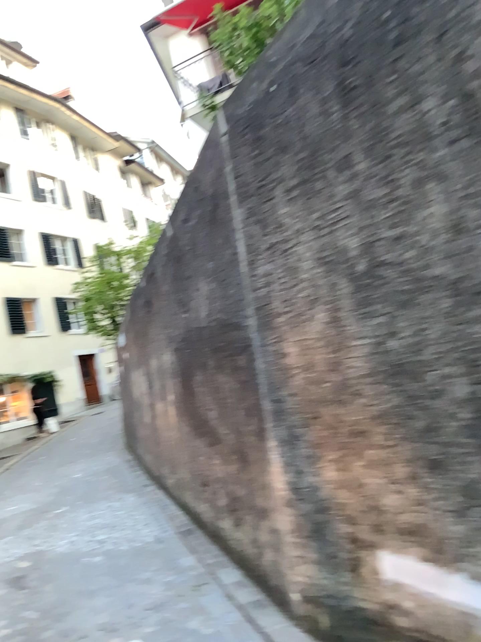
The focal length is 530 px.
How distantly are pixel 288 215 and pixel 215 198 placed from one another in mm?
881

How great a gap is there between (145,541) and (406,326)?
360cm

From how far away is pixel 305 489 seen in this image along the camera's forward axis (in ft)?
8.25

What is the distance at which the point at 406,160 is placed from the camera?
6.20 feet

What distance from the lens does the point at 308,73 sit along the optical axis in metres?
2.35

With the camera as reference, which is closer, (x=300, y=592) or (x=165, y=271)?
(x=300, y=592)

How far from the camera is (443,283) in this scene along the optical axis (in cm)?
177

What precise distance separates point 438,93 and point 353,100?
1.40 ft

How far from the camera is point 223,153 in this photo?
3.10m

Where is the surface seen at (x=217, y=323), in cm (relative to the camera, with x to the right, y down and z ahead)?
(-14, 6, 348)

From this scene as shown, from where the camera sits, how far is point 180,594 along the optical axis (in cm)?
341

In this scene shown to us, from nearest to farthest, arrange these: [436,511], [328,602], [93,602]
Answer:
[436,511], [328,602], [93,602]

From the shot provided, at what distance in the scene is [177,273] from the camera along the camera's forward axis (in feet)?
14.7

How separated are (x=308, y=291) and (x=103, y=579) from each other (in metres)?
2.89

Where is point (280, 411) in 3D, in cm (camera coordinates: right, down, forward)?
(21, 49, 268)

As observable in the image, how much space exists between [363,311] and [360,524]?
87 centimetres

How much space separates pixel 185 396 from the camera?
457cm

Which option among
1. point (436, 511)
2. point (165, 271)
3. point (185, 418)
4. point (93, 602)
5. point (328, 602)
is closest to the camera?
point (436, 511)

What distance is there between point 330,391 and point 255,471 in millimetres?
989

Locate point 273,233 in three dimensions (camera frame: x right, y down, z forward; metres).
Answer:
(0.17, -0.40, 2.65)

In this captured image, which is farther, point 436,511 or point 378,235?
point 378,235

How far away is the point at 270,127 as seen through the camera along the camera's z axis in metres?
2.62

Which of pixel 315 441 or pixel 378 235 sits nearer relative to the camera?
pixel 378 235
